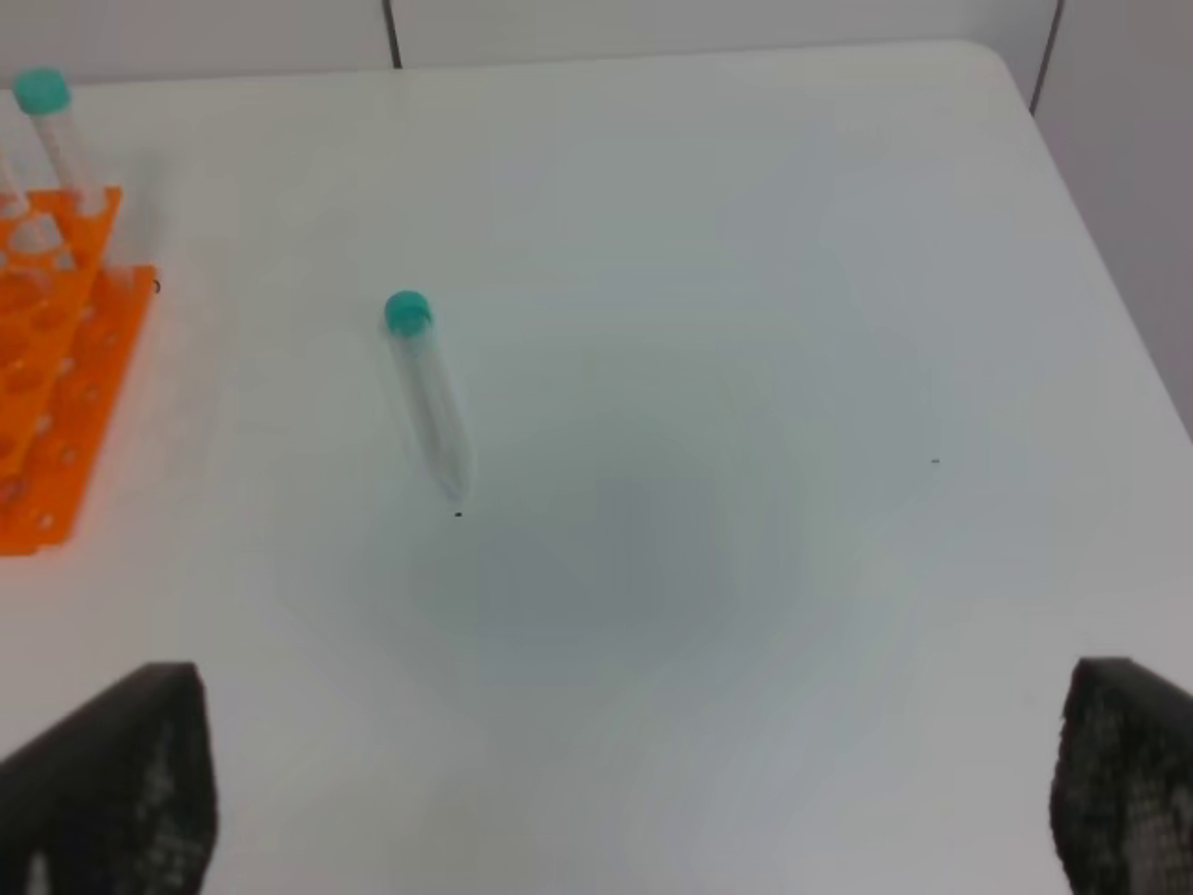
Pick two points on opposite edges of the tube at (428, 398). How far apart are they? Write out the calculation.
True size ≈ 2.0 cm
Edges: (408, 404), (451, 392)
Size in pixels = √((451 - 408)² + (404 - 392)²) = 45 px
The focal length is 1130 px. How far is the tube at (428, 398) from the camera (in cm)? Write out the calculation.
Depth = focal length · true size / size in pixels = 1130 · 2.0 / 45 = 50.2 cm
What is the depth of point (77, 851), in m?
0.092
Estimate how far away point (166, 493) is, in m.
0.477
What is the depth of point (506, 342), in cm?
53.1
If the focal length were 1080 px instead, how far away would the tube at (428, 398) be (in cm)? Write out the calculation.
Depth = focal length · true size / size in pixels = 1080 · 2.0 / 45 = 48.0 cm
